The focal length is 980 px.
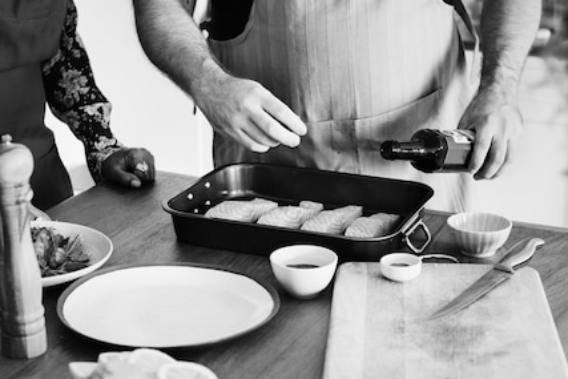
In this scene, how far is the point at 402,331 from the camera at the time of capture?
1.53m

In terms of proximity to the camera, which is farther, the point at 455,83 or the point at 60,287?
the point at 455,83

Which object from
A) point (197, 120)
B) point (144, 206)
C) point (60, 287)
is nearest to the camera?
point (60, 287)

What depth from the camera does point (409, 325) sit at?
1555mm

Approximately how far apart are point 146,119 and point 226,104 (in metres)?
2.75

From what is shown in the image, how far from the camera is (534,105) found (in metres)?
3.80

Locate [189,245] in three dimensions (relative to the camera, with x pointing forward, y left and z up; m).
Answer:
(1.92, 0.19, -0.11)

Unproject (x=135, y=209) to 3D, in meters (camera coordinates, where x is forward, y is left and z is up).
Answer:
(2.11, 0.32, -0.04)

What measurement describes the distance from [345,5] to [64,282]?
0.90 meters

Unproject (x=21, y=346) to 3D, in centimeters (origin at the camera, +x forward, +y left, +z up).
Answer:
(146, 40, -24)

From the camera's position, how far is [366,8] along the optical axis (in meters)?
2.18

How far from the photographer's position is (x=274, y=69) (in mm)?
2240

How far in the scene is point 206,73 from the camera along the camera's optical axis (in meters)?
2.09

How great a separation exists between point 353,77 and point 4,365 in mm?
1075

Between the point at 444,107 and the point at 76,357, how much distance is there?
1.17 metres

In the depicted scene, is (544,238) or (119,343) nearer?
(119,343)

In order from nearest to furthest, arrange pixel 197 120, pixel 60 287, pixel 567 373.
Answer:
1. pixel 567 373
2. pixel 60 287
3. pixel 197 120

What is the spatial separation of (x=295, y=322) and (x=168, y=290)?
249mm

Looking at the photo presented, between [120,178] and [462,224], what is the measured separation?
0.79 metres

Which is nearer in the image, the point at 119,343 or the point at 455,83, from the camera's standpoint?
the point at 119,343

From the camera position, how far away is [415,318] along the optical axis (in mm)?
1576

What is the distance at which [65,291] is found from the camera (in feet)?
5.39

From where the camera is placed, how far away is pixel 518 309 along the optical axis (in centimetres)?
161
